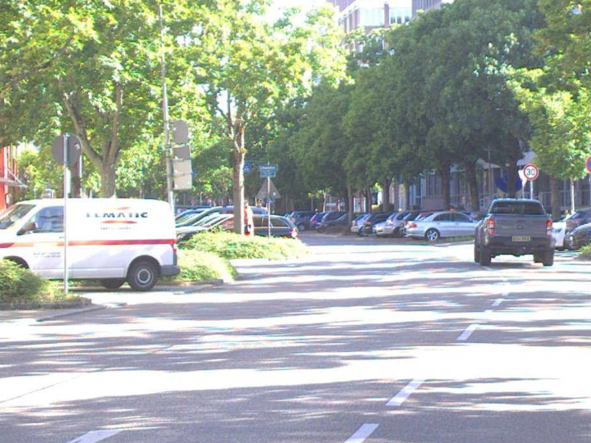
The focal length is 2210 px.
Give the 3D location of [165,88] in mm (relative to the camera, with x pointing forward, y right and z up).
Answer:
(52858, -3088, 3161)

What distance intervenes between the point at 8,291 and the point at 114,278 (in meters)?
8.76

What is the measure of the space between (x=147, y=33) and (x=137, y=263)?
18.8ft

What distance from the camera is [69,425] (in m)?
16.7

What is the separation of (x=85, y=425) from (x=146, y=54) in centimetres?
3435

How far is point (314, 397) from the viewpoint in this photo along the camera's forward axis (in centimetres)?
1847

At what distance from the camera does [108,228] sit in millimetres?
46948

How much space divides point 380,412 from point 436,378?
3.25 meters

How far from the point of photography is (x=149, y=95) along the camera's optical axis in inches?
2196

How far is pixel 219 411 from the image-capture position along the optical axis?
1741 cm

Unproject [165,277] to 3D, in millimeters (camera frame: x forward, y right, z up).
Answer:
(47524, -2775, -1193)

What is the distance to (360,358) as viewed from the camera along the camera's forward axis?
76.2 ft

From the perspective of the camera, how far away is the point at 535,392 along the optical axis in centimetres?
1873

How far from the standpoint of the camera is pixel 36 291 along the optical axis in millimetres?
38355

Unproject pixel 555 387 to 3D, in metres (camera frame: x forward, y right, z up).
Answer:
(19.24, 2.27, -1.44)

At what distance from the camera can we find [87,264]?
153ft
